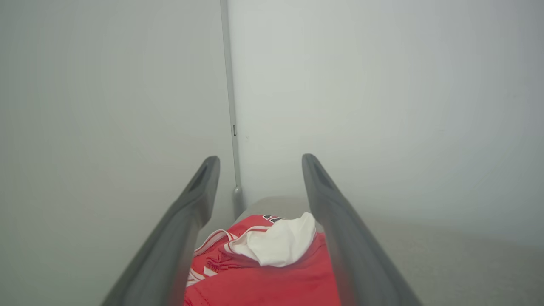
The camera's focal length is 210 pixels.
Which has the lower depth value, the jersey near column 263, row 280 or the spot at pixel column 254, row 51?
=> The jersey near column 263, row 280
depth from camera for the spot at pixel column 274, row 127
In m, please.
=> 0.659 m
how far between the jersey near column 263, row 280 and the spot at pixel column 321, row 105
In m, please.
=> 0.449 m
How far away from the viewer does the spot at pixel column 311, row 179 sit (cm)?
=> 9.3 cm
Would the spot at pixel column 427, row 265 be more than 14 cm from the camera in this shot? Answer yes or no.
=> Yes
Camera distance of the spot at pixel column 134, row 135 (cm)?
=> 42.3 cm
